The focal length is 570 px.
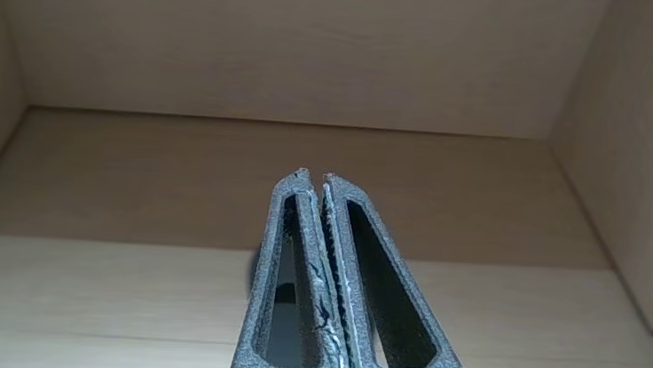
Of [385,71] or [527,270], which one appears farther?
[385,71]

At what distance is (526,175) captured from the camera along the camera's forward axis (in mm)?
1220

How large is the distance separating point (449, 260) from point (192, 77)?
63.4 centimetres

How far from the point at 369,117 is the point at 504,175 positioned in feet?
1.00

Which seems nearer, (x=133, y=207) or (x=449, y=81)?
(x=133, y=207)

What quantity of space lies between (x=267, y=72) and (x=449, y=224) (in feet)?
1.56

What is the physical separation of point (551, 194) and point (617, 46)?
0.29m

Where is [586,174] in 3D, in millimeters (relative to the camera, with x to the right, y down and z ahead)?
(502, -17, 1164)

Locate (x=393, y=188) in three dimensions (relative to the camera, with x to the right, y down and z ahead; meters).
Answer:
(0.128, 0.009, 1.144)

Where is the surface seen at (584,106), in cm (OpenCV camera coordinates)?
(50.6, -15.3, 118.8)

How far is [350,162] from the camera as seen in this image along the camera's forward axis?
1.19 meters

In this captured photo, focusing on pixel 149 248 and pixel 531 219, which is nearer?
pixel 149 248

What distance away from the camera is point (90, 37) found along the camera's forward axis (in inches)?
44.49

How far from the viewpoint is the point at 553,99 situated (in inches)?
49.52

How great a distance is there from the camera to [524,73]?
1.22 metres

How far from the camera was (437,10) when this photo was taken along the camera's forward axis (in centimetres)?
112.8

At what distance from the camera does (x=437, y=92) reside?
1236 millimetres

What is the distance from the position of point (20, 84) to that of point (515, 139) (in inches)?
42.55

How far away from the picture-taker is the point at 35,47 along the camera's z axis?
1.14 meters

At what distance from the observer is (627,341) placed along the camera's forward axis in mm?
929

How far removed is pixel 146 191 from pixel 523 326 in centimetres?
69.9
